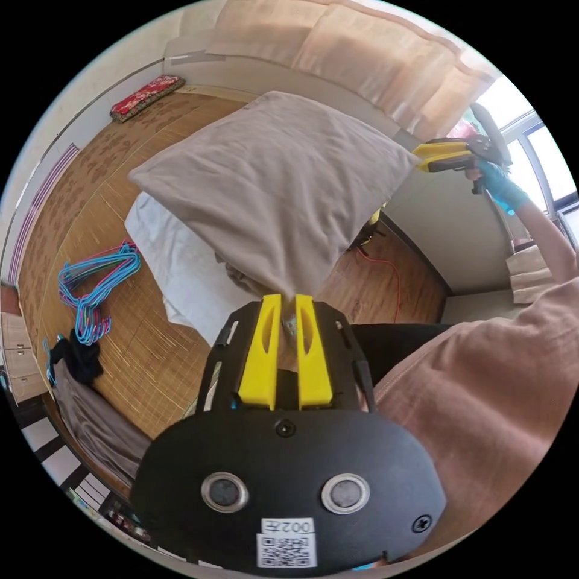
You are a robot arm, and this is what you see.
* **camera-to-surface at x=164, y=407 distance:** 28.4 centimetres.
* **deeper of the surface at x=148, y=368 and the surface at x=343, y=392:** The surface at x=148, y=368.
* **the surface at x=342, y=435 depth (from camera):** 4.3 centimetres.
* **the surface at x=152, y=341 depth estimate:** 29.9 centimetres.
* **farther object (the surface at x=202, y=424 | the surface at x=160, y=319):** The surface at x=160, y=319.
